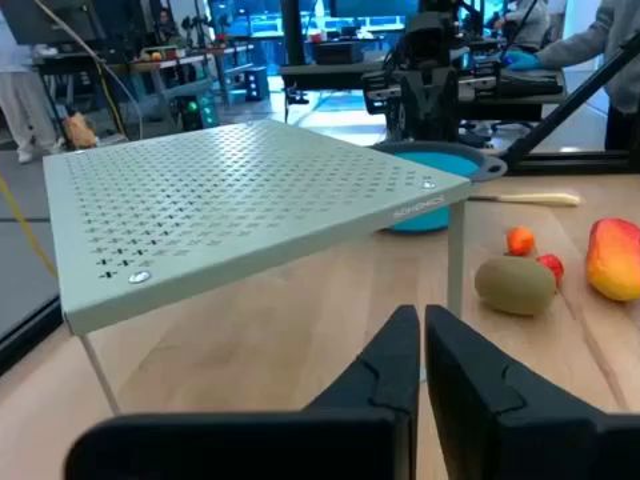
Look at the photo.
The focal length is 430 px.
What's the forward offset of the pale green perforated rack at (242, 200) from the fingertips along the tool axis? I need it in meters. Answer in JSON.
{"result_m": 0.168}
How big is the sideways gap from the hand to the pale green perforated rack, and which way? I need it in meters. Answer in JSON. Use signs: + is left.
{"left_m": 0.095}
